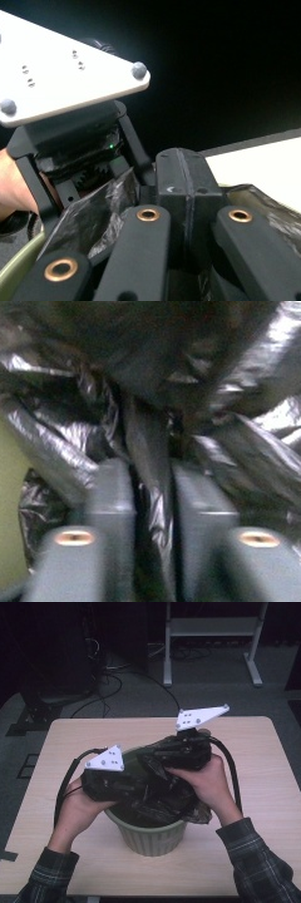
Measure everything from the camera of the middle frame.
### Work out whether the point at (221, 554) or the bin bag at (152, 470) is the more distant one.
bin bag at (152, 470)

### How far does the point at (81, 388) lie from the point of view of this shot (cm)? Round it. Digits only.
11

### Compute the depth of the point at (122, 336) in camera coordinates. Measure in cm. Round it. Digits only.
9

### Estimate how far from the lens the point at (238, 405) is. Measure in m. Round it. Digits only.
0.10

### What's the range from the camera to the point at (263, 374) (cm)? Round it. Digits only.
9

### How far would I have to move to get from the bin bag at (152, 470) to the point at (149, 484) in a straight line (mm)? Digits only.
4

